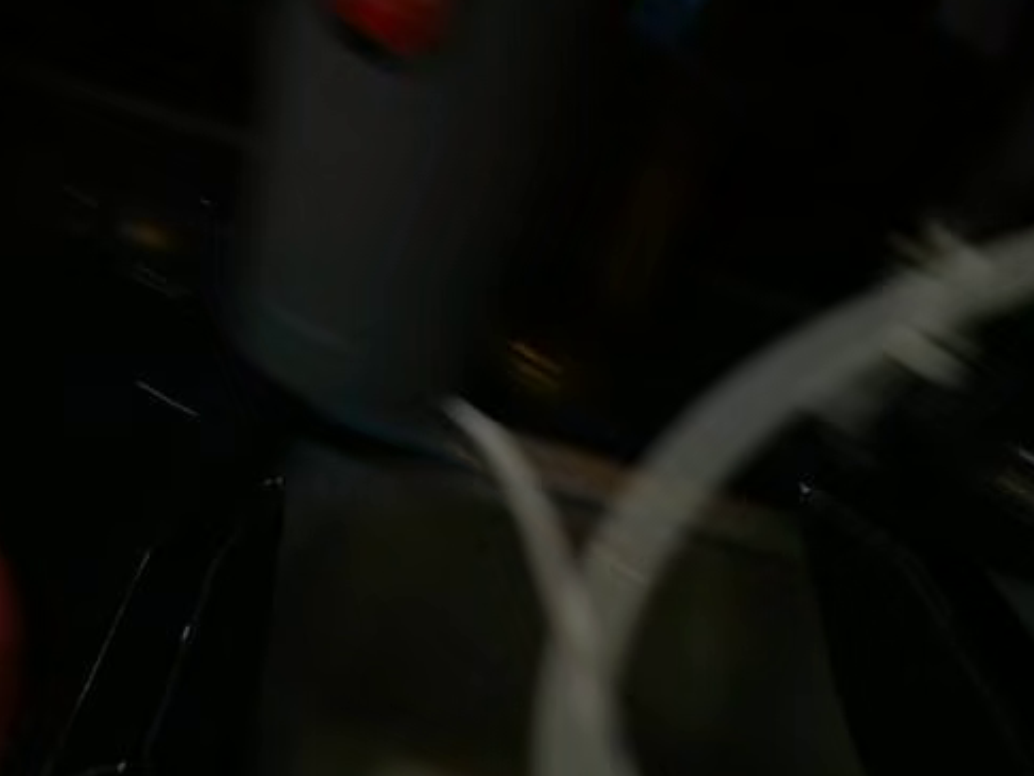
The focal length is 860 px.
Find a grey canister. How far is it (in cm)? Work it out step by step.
Position in the image: (399, 133)
Edge pixels: (268, 45), (543, 165)
Size in the image = √((543 - 268)² + (165 - 45)²) = 300 px
True size ≈ 11.1 cm
Distance = focal length · true size / size in the image = 860 · 11.1 / 300 = 31.8 cm
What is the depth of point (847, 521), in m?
0.10
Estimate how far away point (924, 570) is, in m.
0.08
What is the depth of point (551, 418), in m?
0.40
